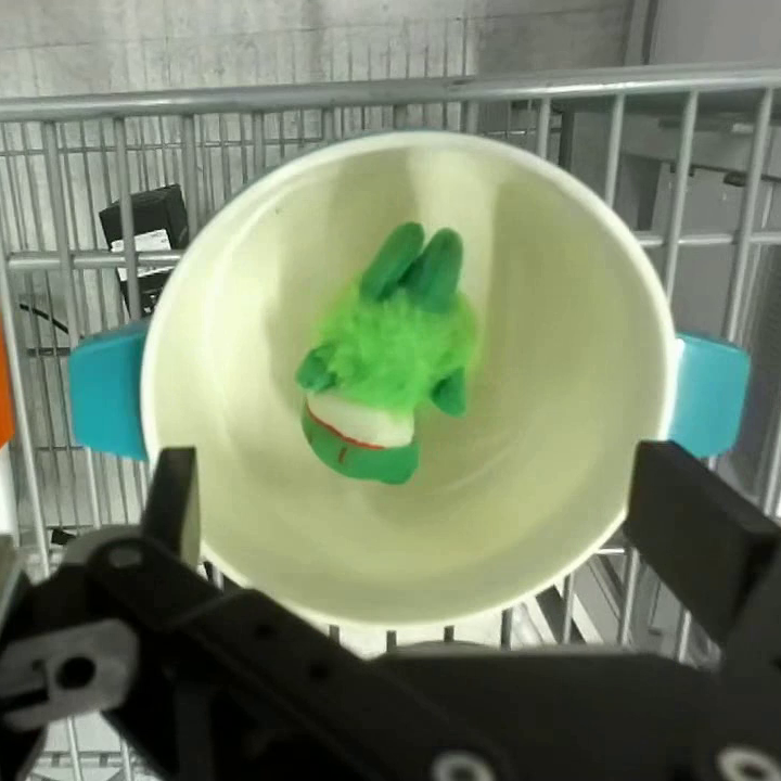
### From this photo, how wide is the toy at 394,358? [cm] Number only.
4.4

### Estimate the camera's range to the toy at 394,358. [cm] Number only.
21.4

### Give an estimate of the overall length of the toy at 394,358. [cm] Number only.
6.4

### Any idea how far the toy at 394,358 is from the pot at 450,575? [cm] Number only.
6.2

